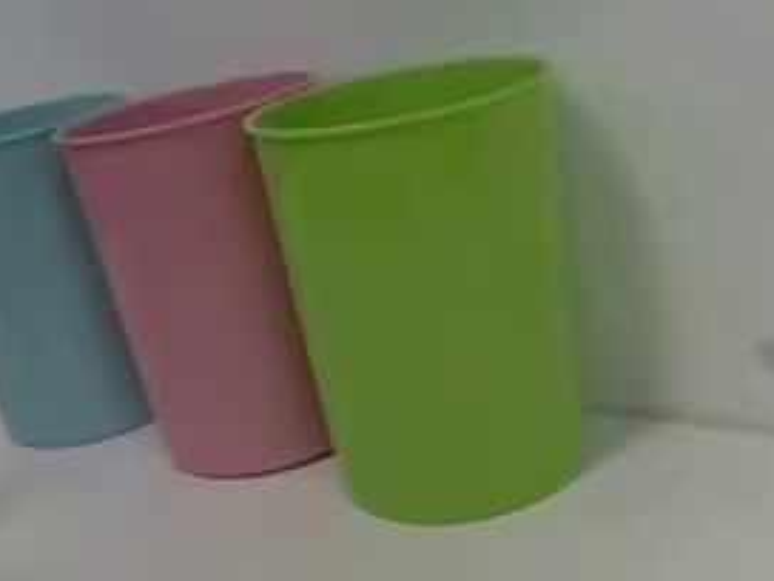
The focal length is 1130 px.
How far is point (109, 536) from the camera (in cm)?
64.5
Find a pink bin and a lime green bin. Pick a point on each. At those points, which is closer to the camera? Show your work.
Pink bin: at (200, 274), depth ≈ 62.3 cm
Lime green bin: at (431, 291), depth ≈ 53.1 cm
Comparison: 53.1 < 62.3
Closer to the camera: lime green bin
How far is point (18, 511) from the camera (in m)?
0.702
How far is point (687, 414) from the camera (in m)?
0.634
